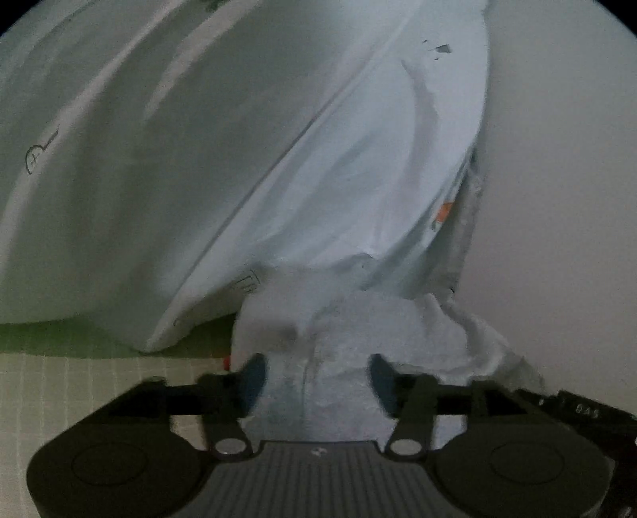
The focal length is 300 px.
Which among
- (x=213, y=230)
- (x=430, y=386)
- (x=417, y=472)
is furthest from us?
(x=213, y=230)

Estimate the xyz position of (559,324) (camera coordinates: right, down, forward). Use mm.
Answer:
(348, 62, 315)

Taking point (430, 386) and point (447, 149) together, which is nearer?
point (430, 386)

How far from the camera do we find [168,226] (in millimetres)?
314

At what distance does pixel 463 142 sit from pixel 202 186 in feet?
0.998

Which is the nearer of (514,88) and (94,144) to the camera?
(94,144)

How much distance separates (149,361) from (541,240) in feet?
1.998

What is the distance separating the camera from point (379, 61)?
0.738ft

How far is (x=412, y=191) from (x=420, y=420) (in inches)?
11.60

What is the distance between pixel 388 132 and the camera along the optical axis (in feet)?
0.914

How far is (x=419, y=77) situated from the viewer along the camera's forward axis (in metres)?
0.244

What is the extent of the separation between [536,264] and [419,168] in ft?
0.734

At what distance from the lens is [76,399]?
11.43 inches

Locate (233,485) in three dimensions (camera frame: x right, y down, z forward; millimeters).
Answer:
(-16, 39, 46)

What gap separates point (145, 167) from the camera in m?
0.259

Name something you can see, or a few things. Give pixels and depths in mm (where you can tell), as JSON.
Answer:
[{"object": "pale blue garment", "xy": [318, 167]}, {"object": "green checked sheet", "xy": [80, 382], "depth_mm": 314}]

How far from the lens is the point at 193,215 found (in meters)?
0.307

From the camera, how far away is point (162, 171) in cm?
26.5
